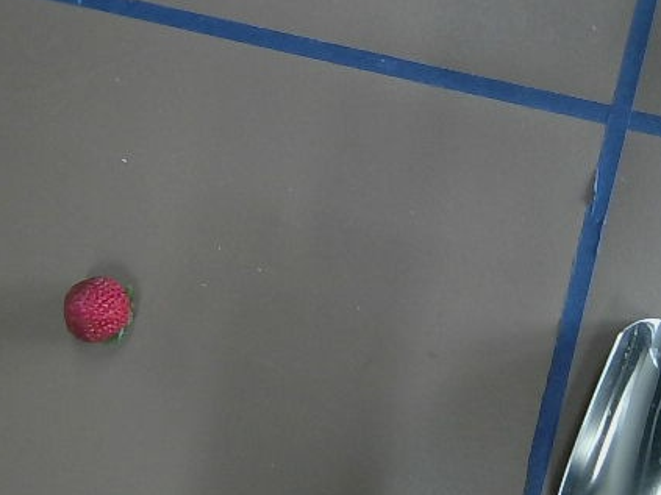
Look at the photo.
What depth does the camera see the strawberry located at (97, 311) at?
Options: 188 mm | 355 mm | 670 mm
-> 355 mm
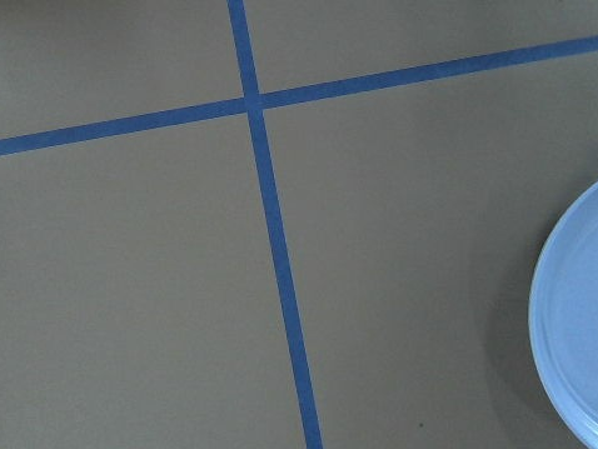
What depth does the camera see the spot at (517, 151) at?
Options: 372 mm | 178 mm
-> 372 mm
